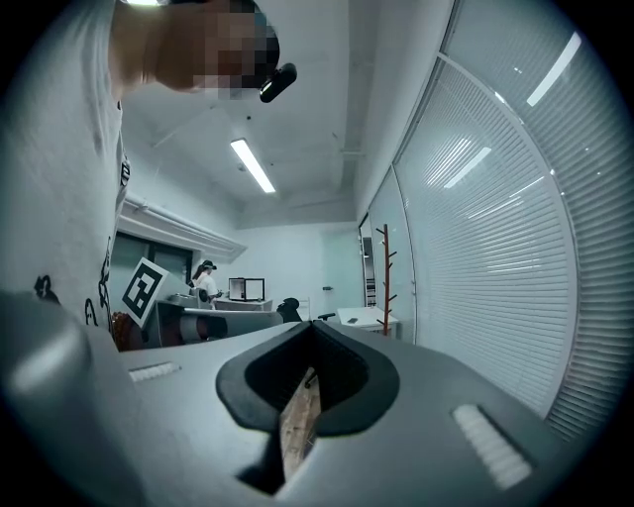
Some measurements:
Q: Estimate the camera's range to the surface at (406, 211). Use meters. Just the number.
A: 1.21
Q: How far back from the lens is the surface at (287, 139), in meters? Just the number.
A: 2.10
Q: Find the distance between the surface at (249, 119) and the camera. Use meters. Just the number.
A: 1.63
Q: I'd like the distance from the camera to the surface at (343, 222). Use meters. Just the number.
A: 3.37
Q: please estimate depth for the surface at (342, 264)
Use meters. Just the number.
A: 3.20
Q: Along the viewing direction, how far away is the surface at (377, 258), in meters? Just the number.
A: 2.08
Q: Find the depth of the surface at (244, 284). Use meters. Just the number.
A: 2.91
